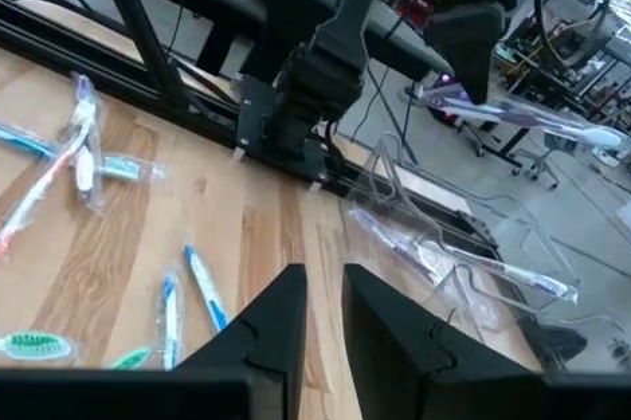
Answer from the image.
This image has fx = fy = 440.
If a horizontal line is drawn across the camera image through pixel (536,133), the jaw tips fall below it.
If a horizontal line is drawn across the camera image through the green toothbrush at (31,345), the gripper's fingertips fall above it.
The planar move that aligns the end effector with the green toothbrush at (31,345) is 14.3 cm to the left and 9.4 cm down.
